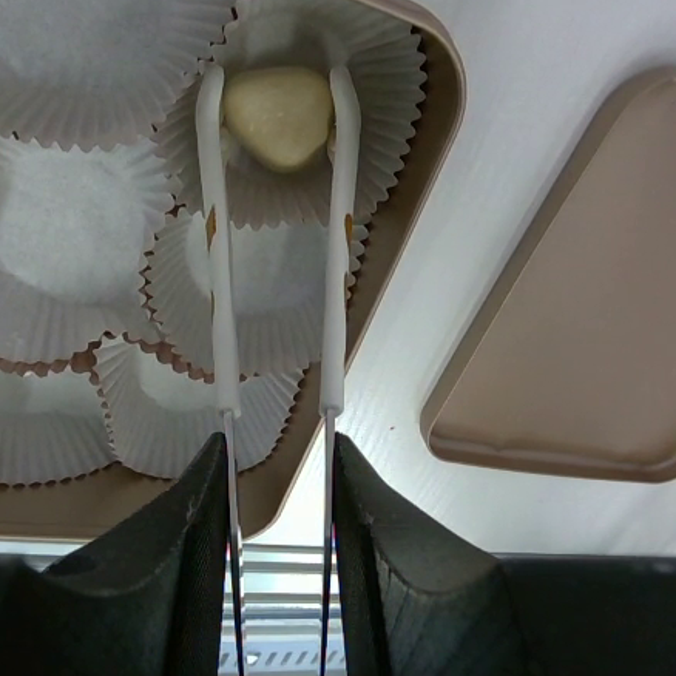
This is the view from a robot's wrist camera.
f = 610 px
Along the gripper's forward direction, how far do the fingertips have left to the corner paper cup at (161, 411)? I need it in cm. Reply in plain English.

Roughly 6.2 cm.

Side of the corner paper cup at (161, 411) with respect to the end effector: left or right? Reply in plain English.

Left.

